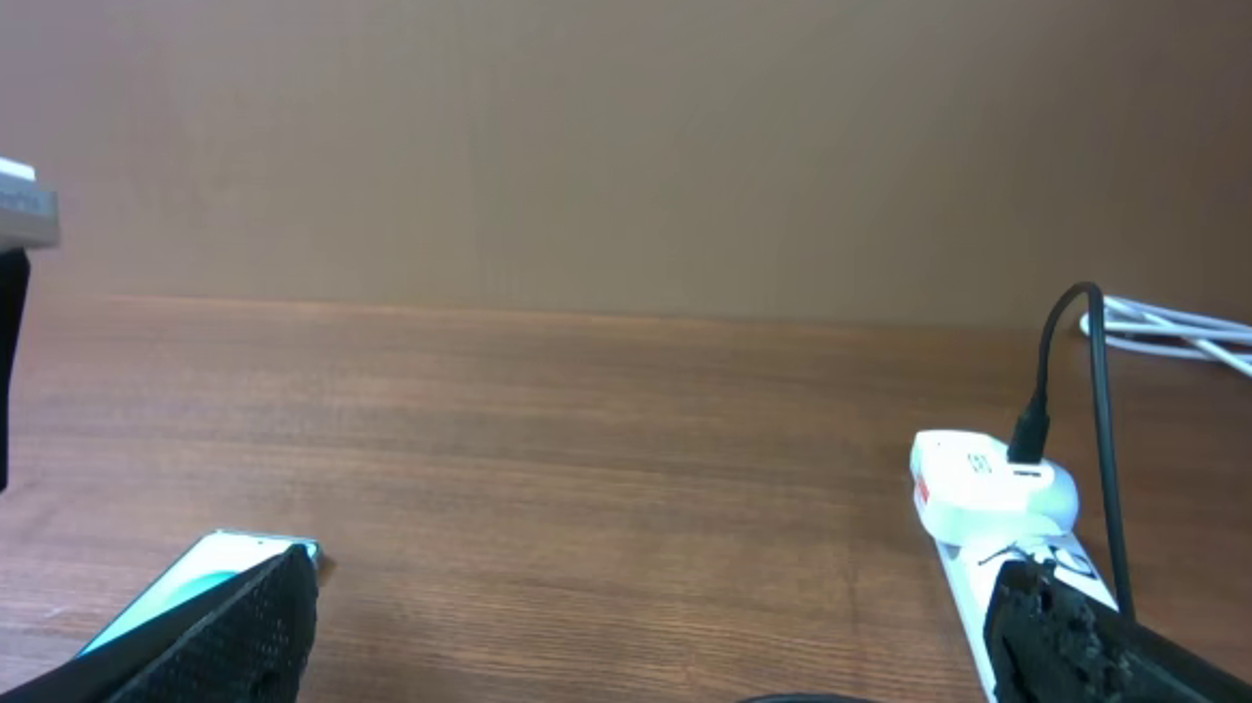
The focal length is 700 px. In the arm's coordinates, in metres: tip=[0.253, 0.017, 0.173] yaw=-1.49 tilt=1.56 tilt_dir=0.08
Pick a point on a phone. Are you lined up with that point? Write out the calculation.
Phone: at (226, 551)
Where the gripper would land if lowered vertically: below the image
Gap right in the image ≈ -0.219 m
Gap up in the image ≈ 0.199 m
Image right, in the arm's axes = (cos(yaw), sin(yaw)) = (cos(-1.49), sin(-1.49)) = (0.081, -0.997)
Image up, in the arm's axes = (-sin(yaw), cos(yaw)) = (0.997, 0.081)
Move = gap right · image right + gap up · image up = -0.219 · (0.081, -0.997) + 0.199 · (0.997, 0.081) = (0.181, 0.234) m
Target = tip + move = (0.253, 0.017) + (0.181, 0.234) = (0.434, 0.251) m
Length of the move = √(0.181² + 0.234²) = 0.296 m
Lined up (within 0.02 m)? 0.296 ≥ 0.02, so no
